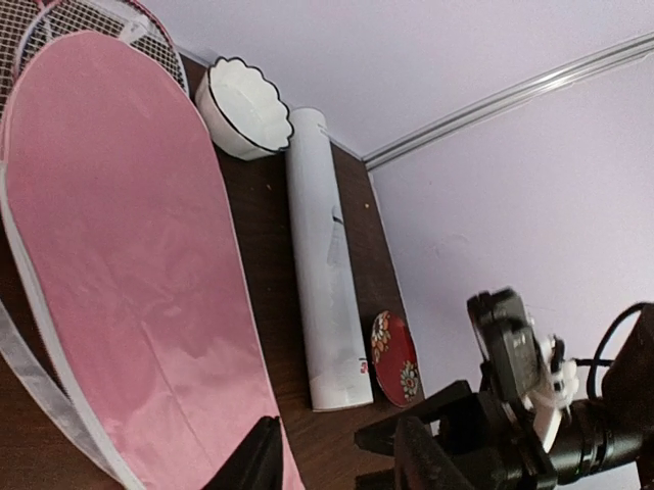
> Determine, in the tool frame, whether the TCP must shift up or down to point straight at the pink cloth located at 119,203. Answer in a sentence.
For pointing at the pink cloth located at 119,203, the required vertical shift in the gripper frame is up.
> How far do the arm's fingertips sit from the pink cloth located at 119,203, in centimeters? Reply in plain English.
Straight-line range from the fingertips to the pink cloth located at 119,203: 22.3cm.
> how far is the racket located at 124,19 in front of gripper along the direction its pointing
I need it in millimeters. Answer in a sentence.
Only counting the approach direction, the racket located at 124,19 is forward of the fingertip plane by 297mm.
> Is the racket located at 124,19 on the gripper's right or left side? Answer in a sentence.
Relative to my fingers, the racket located at 124,19 is on my left.
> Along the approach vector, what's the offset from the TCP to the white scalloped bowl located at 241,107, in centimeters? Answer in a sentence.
In the gripper's forward direction, the gap from the tips to the white scalloped bowl located at 241,107 measures 38.6cm.
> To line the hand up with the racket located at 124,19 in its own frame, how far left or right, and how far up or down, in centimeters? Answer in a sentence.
The alignment correction needed for the racket located at 124,19 in the end effector's frame is 24.5cm to the left and 21.7cm up.
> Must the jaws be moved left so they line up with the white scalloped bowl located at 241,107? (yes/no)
yes
